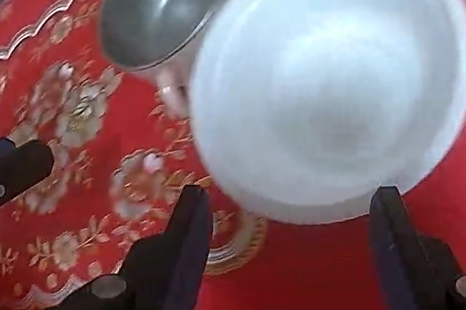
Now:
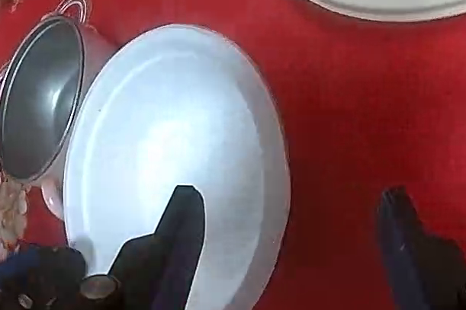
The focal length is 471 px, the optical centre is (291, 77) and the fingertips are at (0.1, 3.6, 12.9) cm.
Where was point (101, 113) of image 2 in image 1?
[248, 8]
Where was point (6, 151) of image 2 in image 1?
[112, 42]
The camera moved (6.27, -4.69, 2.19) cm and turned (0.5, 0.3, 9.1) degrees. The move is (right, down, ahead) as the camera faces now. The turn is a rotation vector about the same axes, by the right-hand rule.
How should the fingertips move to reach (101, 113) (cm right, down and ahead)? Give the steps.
Match in image 1: (248, 8)
Lens distortion: too large to triangulate
Estimated depth ≈ 21.2 cm
Right of the camera ≈ -9.1 cm
Down from the camera ≈ 1.7 cm
From the fingertips = (right, down, depth) − fingertips = (-9.1, 1.7, 21.2) − (0.1, 3.6, 12.9) = (-9.2, -1.9, 8.3) cm
Between the fingers? no
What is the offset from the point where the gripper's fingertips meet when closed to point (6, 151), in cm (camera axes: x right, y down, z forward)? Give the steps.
Match in image 1: (112, 42)
Lens distortion: too large to triangulate
Estimated depth ≈ 25.3 cm
Right of the camera ≈ -17.8 cm
Down from the camera ≈ 4.6 cm
From the fingertips = (right, down, depth) − fingertips = (-17.8, 4.6, 25.3) − (0.1, 3.6, 12.9) = (-17.9, 1.0, 12.4) cm
Between the fingers? no
